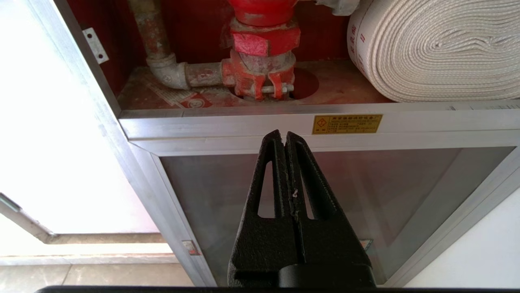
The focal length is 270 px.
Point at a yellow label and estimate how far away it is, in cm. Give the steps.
Pixel: (347, 123)
Edge pixels: (313, 125), (380, 123)
Size in pixels = √((380 - 313)² + (125 - 123)²) = 67 px
Physical size ≈ 9.1 cm
Distance from the camera = focal length × physical size / size in pixels = 270 × 9.1 / 67 = 36.7 cm
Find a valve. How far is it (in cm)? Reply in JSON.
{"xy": [264, 36], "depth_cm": 32.3}
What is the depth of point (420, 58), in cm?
33.1
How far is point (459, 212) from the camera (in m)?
0.533
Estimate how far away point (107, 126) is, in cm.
36.3
